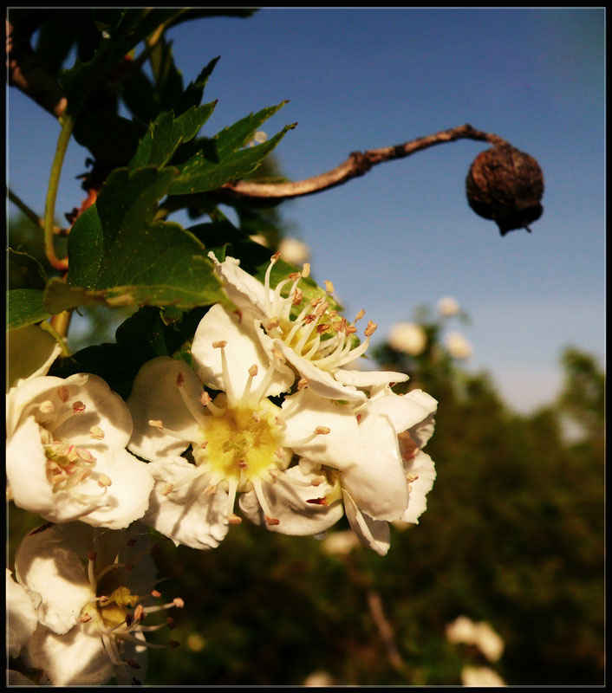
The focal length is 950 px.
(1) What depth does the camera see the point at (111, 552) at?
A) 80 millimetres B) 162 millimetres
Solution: A
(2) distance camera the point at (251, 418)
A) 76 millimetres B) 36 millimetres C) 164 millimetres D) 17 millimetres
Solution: A
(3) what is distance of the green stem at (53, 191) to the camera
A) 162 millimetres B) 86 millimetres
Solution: B
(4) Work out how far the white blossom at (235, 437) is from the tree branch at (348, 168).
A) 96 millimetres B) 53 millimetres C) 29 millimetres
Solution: C
